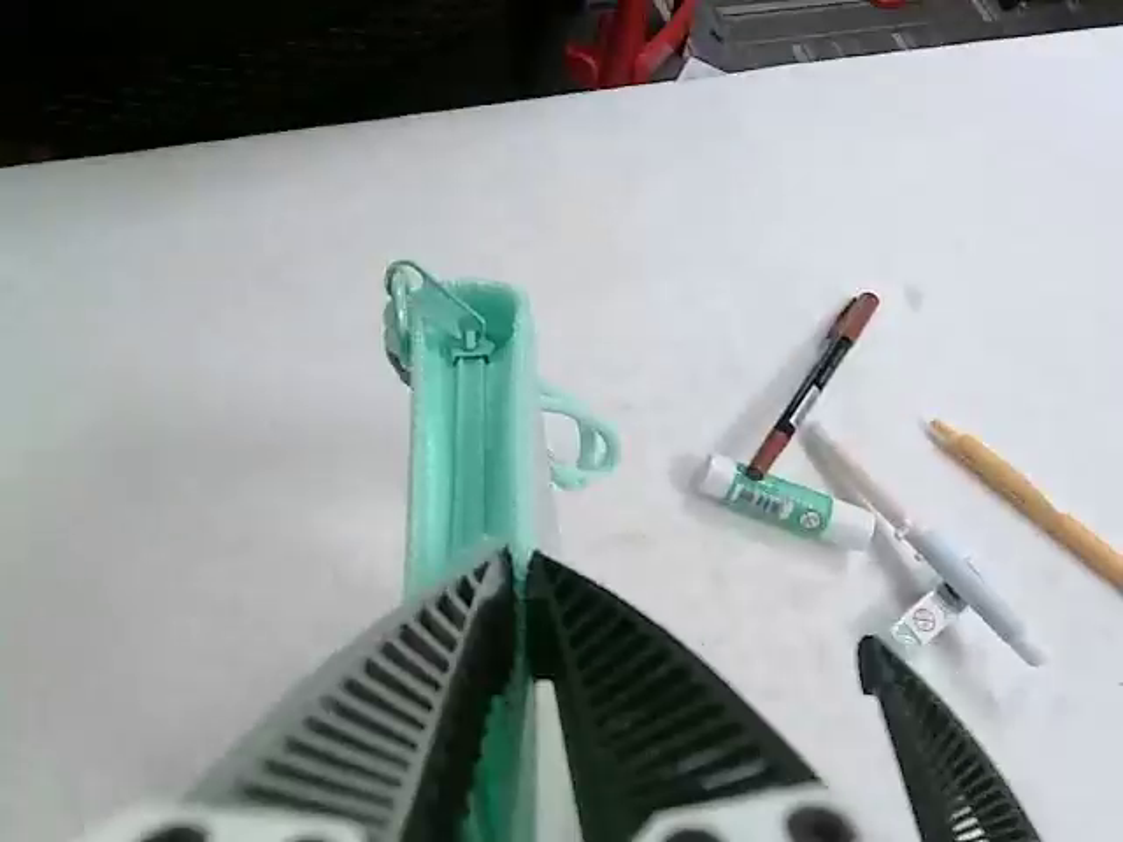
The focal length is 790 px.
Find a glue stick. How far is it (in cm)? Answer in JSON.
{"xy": [809, 513], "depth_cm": 38.6}
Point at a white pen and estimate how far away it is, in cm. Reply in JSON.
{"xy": [937, 551], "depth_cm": 38.7}
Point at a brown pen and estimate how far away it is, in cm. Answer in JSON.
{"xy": [855, 314], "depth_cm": 44.8}
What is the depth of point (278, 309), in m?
0.409
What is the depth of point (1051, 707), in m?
0.367
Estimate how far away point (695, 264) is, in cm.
45.7
